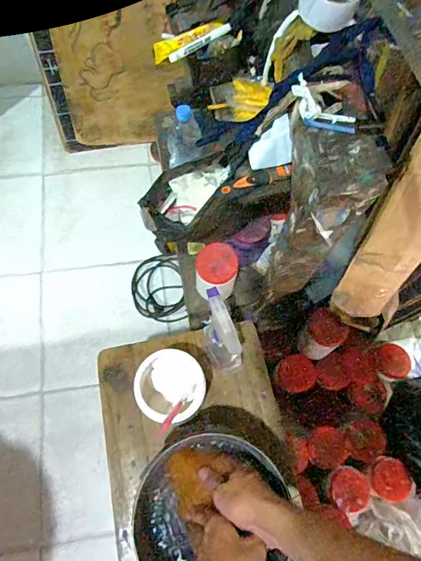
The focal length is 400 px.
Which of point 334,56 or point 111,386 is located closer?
point 334,56

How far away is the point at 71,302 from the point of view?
135.2 centimetres

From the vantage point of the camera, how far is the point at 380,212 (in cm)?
82.5

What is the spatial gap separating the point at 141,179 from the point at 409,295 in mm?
982

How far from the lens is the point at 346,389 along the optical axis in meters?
1.115

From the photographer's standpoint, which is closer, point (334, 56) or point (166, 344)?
point (334, 56)

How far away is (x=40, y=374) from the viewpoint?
4.128 feet

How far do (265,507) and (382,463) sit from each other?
77.3 centimetres

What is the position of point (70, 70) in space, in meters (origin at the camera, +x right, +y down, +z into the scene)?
(-0.470, -0.707, 1.357)

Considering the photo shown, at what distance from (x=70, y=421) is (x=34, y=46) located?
119.4cm

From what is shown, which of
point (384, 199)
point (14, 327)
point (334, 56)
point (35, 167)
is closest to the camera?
point (334, 56)

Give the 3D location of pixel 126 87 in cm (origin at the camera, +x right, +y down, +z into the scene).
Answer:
(-31.2, -71.9, 150.3)

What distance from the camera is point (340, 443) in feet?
3.521

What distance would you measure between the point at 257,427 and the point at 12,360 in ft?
3.084

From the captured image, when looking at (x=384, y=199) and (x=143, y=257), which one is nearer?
(x=384, y=199)

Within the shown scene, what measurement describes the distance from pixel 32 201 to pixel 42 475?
3.567ft

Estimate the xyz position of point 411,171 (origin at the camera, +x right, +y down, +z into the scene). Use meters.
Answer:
(0.374, -0.202, 0.750)

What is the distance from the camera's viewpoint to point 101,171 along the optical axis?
157.8cm

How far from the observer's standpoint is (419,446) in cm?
103.1

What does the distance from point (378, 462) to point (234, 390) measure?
0.598 metres

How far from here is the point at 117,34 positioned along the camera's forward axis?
1348 mm

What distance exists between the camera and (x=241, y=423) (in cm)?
68.6

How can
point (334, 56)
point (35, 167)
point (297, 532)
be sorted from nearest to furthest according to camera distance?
point (297, 532), point (334, 56), point (35, 167)
